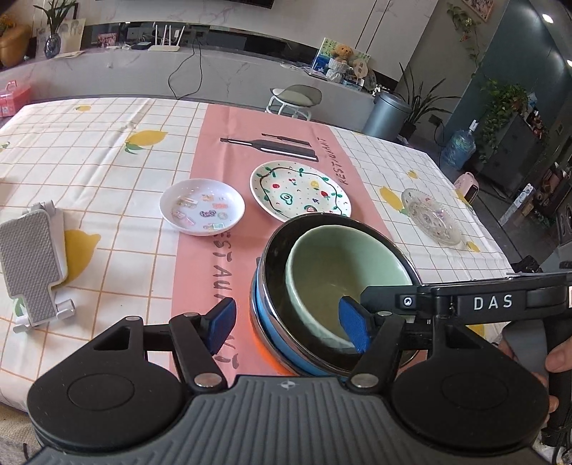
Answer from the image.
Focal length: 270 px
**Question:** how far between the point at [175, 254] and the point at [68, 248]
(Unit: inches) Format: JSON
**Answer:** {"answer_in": 4.9}

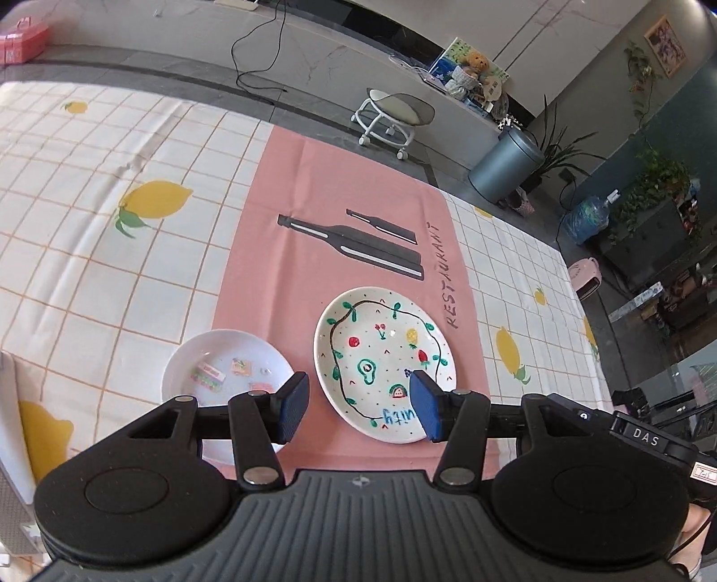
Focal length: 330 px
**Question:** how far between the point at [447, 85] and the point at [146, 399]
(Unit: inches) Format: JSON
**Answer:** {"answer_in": 73.2}

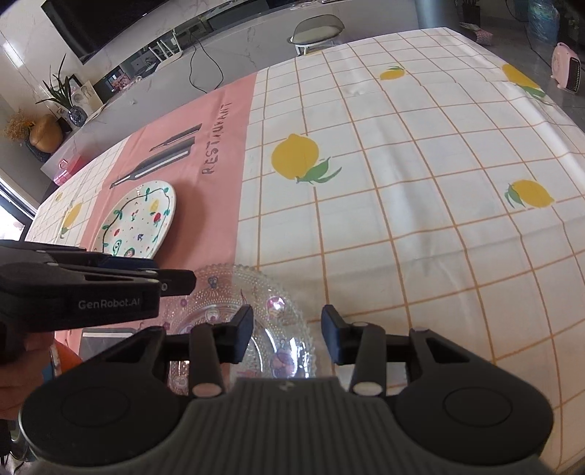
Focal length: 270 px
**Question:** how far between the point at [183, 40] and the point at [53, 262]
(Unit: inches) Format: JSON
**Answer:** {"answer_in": 73.7}

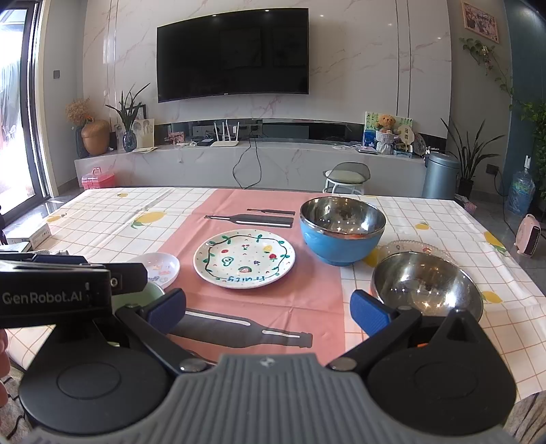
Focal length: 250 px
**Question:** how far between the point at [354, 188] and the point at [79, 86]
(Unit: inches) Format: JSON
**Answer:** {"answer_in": 113.5}

